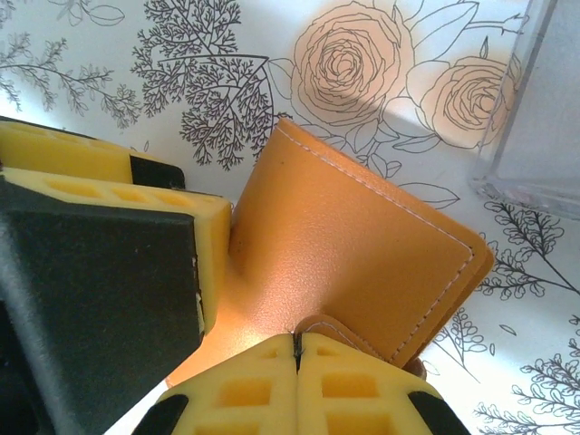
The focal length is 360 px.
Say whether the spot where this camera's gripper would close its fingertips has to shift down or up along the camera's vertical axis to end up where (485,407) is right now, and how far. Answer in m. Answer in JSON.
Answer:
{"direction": "down", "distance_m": 0.025}

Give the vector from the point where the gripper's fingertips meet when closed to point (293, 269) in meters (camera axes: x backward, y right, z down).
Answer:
(-0.008, -0.001, -0.021)

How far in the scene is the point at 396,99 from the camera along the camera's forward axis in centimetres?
11.2

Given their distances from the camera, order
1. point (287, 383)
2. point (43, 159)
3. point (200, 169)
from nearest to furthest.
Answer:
point (287, 383), point (43, 159), point (200, 169)

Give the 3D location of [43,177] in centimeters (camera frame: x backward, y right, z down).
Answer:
(-7.3, -5.2, -0.8)

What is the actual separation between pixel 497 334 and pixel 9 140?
158mm

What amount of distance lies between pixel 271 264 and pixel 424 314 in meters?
0.04

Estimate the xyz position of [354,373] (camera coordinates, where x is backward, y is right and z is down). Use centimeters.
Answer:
(-7.0, 1.2, 3.1)

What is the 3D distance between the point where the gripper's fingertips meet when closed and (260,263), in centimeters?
2.7

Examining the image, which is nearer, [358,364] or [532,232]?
[358,364]

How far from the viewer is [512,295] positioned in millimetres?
105

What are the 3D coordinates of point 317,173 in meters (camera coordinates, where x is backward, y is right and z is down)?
(-0.096, 0.007, -0.012)

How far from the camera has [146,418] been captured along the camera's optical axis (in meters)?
0.06

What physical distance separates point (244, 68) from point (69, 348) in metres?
0.10

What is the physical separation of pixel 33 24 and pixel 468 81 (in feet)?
0.64

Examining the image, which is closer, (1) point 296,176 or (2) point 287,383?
(2) point 287,383

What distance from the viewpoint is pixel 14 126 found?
0.353ft

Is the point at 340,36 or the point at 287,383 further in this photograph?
the point at 340,36

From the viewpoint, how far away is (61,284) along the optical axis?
6.3 centimetres

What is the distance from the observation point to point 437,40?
10.5 centimetres

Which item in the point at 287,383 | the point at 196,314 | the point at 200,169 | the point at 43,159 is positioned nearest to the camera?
the point at 287,383

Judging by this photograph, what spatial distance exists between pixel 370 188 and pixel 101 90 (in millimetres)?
135

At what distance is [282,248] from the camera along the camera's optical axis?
0.10 m

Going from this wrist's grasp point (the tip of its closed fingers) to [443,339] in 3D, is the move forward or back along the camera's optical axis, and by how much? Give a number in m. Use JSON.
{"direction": "forward", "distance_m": 0.021}

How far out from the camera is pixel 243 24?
0.13 meters

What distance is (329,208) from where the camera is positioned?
0.311ft
